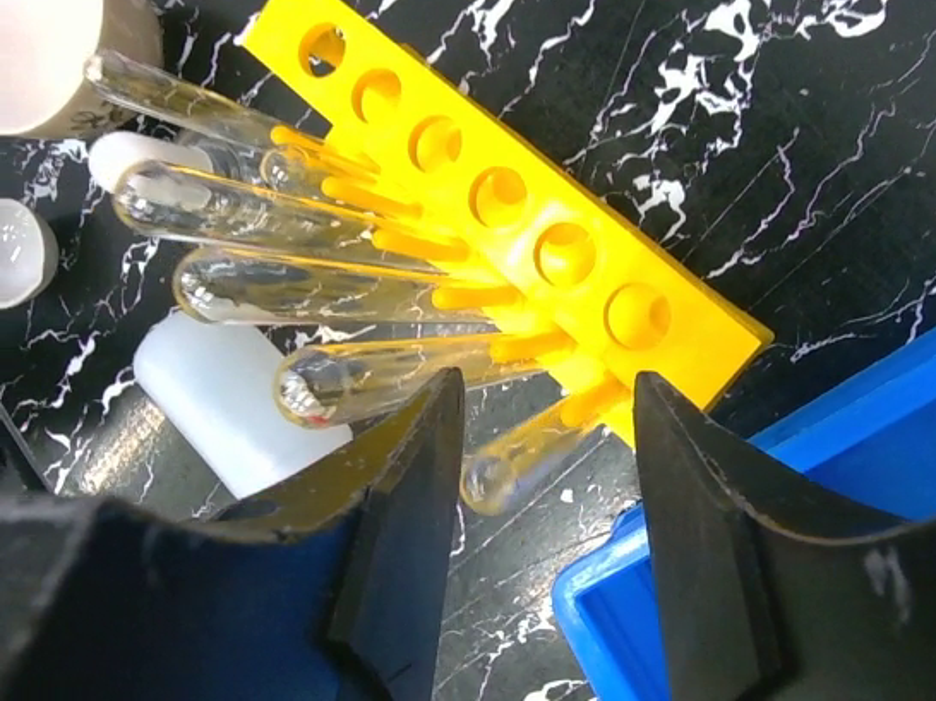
sideways alignment to the test tube at (330, 383) (inches): left 2
the yellow holed tube rack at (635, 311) lateral side relative to the gripper: right
the white bowl at (28, 245) z-depth (inches): 16
sideways offset of the white bowl at (28, 245) from fingertips (inches): left 12
end effector approach distance the yellow holed tube rack (inches): 2
